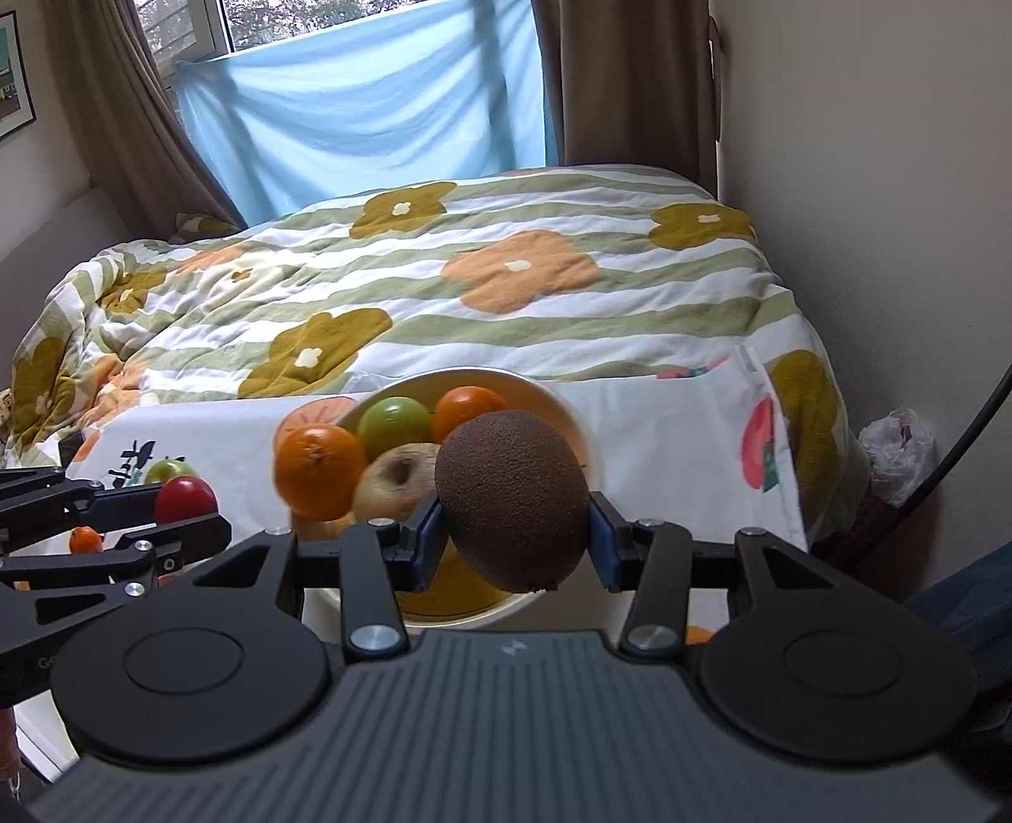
<question>To slide the plastic bag located at (x=897, y=444) away from the centre of the photo, which side of it should you push on, left or right?</question>
<answer>left</answer>
<question>Sweeping your eyes across the image from left to right, which do you reach first, the green fruit located at (x=156, y=470) or the brown kiwi located at (x=511, y=484)?</question>
<answer>the green fruit</answer>
<question>With only leftward moves allowed in the camera's view, which of the brown kiwi located at (x=511, y=484) or the green fruit located at (x=156, y=470) should be moved to close the gap between them?</question>
<answer>the brown kiwi</answer>
